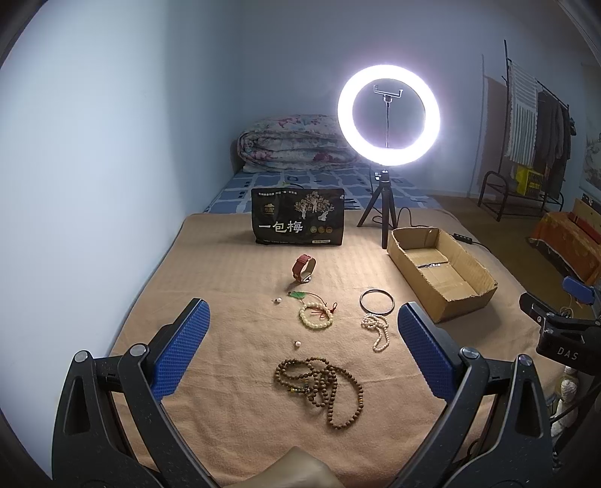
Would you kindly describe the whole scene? A tan cloth is spread out with strings of beads, bracelets, a black printed bag and an open box on it, while a pair of dark gripper fingers with blue pads reach in from the bottom. Behind them are a glowing ring light on a stand and a folded floral quilt on blue patterned bedding. A clothes rack with hanging garments stands at the back right.
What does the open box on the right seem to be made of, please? The open box seems to be made of cardboard.
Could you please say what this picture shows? It shows beaded jewellery and a few other items laid out on a tan cloth in a bedroom, with a lit ring light behind them and two gripper fingers in the foreground.
Could you estimate how far the tan blanket at pixel <233, 285> is from the camera? Give it in inches. Round it. Around 18 inches.
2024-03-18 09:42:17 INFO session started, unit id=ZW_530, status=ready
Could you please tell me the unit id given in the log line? The unit id is ZW_530.
What would the black printed bag at pixel <298, 222> measure tip to tip? Give it in inches. Round it. Around 9 inches.
